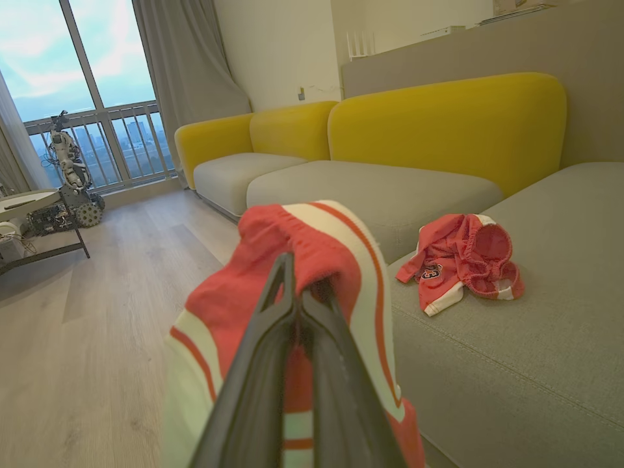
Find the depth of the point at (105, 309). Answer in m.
1.4

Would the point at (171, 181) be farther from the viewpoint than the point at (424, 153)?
Yep.

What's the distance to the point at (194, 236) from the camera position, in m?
2.1

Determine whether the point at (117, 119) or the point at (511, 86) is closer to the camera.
point at (511, 86)

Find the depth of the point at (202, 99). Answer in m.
3.3

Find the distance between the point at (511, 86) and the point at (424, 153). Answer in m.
0.4

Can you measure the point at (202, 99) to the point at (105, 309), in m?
2.6

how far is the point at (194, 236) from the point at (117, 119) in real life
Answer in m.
2.1

